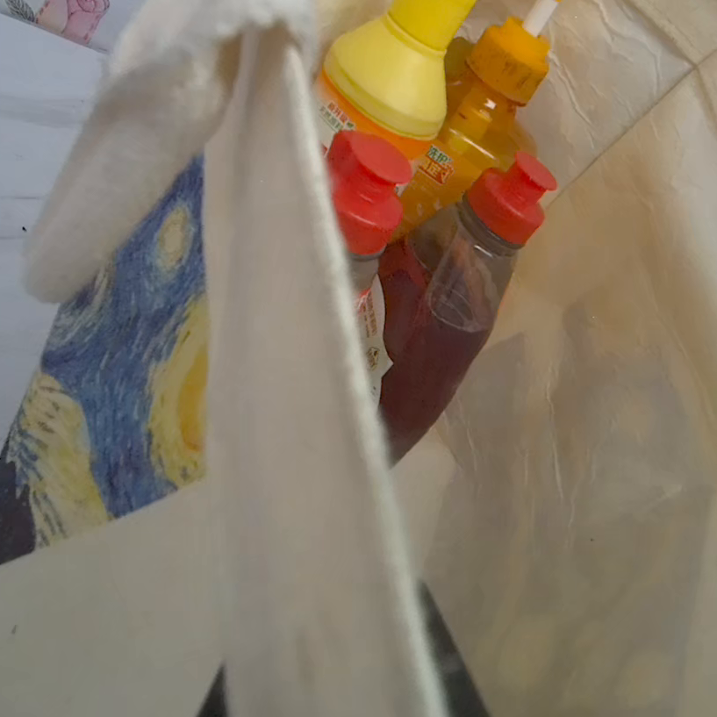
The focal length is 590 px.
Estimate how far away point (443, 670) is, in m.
0.072
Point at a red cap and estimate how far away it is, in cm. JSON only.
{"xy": [506, 194], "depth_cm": 21.9}
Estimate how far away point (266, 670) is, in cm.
6.5
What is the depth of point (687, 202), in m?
0.240
